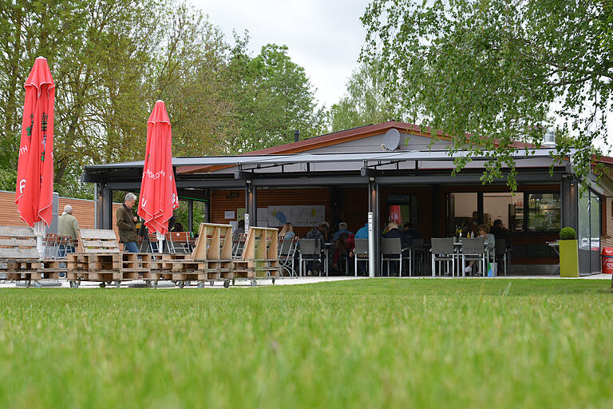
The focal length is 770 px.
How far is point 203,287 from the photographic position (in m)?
12.9

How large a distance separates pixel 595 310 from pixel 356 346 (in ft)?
9.64

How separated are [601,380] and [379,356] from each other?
0.72 metres

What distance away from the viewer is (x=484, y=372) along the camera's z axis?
2170 mm

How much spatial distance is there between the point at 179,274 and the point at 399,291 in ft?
12.5

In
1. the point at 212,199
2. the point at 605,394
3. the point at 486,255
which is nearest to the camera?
the point at 605,394

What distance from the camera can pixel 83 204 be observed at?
86.7 ft

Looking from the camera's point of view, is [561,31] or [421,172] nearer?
[561,31]

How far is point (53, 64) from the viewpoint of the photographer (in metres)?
26.6

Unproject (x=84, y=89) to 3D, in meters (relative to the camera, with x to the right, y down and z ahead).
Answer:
(-8.07, -4.16, 27.97)

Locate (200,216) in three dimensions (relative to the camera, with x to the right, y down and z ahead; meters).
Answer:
(-4.82, 0.53, 35.12)

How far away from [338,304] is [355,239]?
13.6 metres

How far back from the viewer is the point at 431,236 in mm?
24797

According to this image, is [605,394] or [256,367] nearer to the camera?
[605,394]

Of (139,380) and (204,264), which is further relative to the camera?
(204,264)

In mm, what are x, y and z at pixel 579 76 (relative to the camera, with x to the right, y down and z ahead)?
(3771, -1772, 10664)

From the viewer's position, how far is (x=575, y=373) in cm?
221

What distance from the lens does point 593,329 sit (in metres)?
3.47

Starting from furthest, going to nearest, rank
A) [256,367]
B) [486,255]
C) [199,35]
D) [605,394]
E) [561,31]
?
[199,35] → [486,255] → [561,31] → [256,367] → [605,394]

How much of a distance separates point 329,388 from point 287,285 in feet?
38.2

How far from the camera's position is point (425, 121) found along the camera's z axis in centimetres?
1245

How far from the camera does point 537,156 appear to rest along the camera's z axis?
1809cm

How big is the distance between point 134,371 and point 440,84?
9.81 metres
